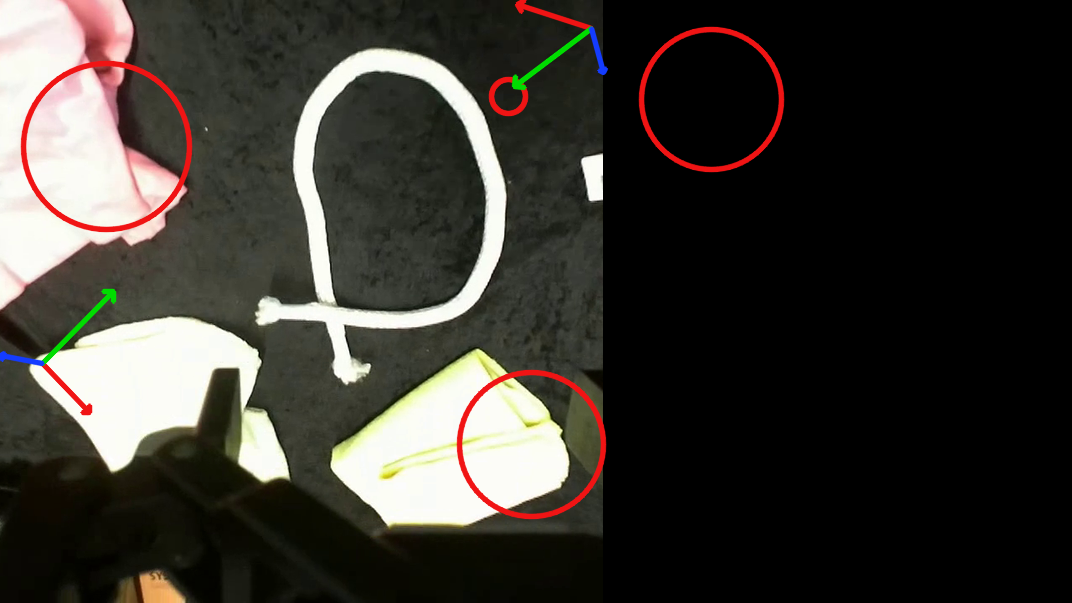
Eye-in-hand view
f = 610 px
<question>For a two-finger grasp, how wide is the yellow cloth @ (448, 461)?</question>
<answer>The yellow cloth @ (448, 461) is approximately 17.7 centimeters in width.</answer>
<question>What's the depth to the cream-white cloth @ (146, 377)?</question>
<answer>The cream-white cloth @ (146, 377) has a depth from the camera of 53.6 centimeters.</answer>
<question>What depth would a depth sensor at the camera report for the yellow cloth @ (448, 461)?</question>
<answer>The estimated depth of the yellow cloth @ (448, 461) from the camera is 53.1 centimeters.</answer>
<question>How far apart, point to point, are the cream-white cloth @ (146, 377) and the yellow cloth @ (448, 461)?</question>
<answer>The distance separating the cream-white cloth @ (146, 377) and the yellow cloth @ (448, 461) is roughly 27.1 centimeters.</answer>
